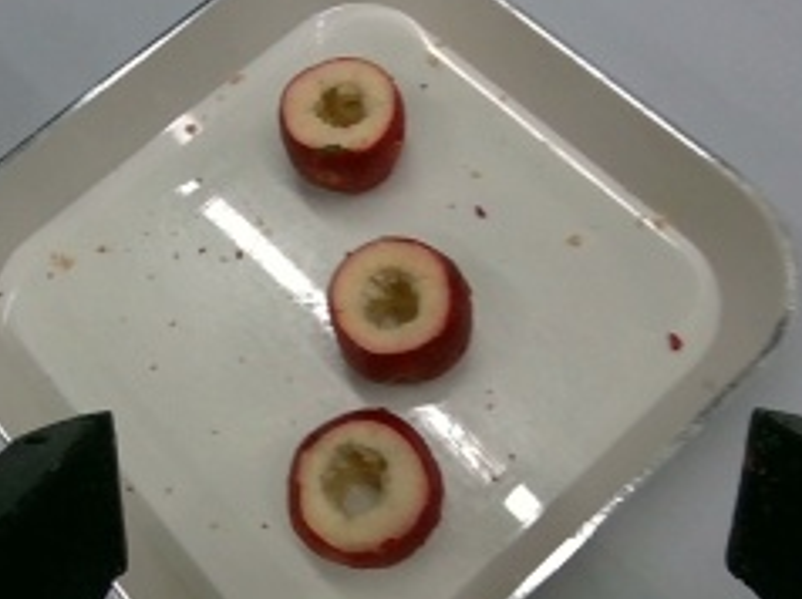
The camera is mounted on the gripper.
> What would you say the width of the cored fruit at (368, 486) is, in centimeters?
2.8 cm
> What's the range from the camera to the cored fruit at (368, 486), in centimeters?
14.0 cm
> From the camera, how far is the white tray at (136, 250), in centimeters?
17.9 cm
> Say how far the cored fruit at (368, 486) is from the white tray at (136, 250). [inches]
3.4 in
